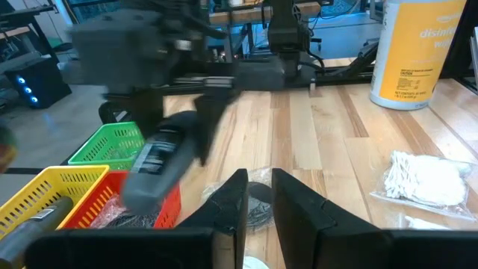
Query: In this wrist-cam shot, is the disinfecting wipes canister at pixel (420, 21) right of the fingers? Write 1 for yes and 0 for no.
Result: 1
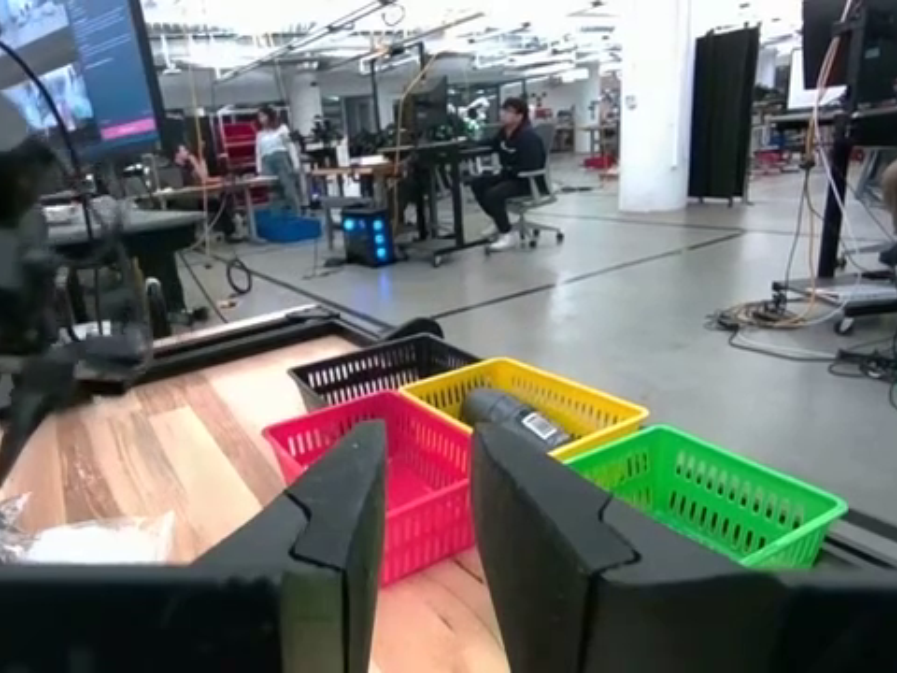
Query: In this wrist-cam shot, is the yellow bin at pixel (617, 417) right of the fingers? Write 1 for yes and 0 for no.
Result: 1
